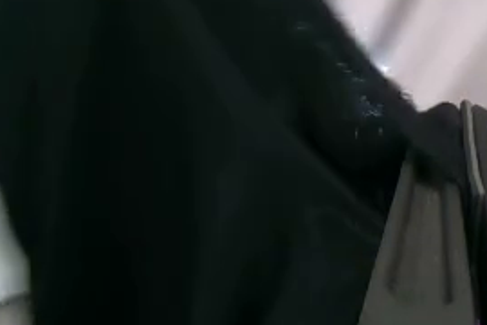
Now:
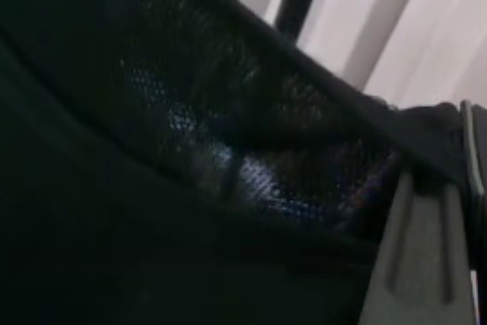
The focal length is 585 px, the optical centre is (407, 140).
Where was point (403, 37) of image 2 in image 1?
out of view
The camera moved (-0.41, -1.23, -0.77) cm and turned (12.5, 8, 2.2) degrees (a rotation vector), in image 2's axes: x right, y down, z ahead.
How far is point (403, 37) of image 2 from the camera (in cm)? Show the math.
In image 1: out of view, so can't triangulate
Depth by eye ≈ 123.9 cm
